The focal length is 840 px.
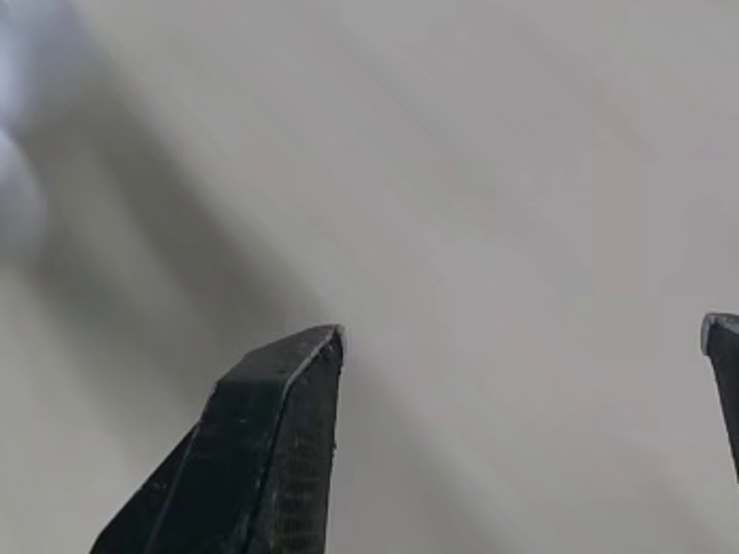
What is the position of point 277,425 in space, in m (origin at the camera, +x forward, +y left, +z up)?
(0.074, 0.008, -0.013)

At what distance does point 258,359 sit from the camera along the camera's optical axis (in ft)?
0.288

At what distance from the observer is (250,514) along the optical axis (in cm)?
6.6

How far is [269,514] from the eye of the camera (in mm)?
69

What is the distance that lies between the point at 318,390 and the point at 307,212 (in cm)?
17.4

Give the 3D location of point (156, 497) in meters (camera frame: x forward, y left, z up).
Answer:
(0.070, 0.017, -0.018)

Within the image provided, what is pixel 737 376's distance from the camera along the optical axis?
0.089 meters

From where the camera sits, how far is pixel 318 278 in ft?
0.817

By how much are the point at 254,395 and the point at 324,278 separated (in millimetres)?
172

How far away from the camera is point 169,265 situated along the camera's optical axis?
10.18 inches

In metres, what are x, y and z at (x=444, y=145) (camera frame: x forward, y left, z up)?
(0.267, -0.024, 0.042)

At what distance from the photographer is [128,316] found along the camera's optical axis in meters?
0.253

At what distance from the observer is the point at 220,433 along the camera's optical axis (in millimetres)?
73

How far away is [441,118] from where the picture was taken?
273 mm
